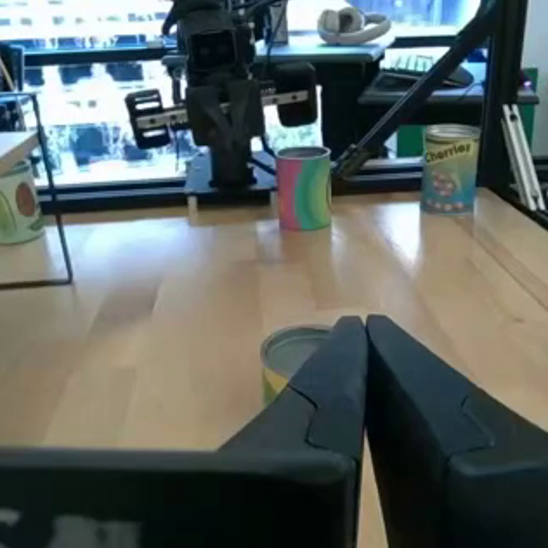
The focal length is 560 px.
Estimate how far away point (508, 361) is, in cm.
40.8
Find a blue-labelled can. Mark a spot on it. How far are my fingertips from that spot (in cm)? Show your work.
Where the fingertips would meet: pixel (358, 340), depth ≈ 11.0 cm
Blue-labelled can: pixel (450, 139), depth ≈ 65.6 cm
Forward = object depth - fingertip depth = 65.6 - 11.0 = 54.6 cm
Right of the fingertips ≈ 15.7 cm
Down from the fingertips ≈ -13.8 cm
Distance = √(forward² + right² + down²) = √(54.6² + 15.7² + (-13.8)²) = 58.5 cm
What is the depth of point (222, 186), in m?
0.74
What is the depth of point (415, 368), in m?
0.08
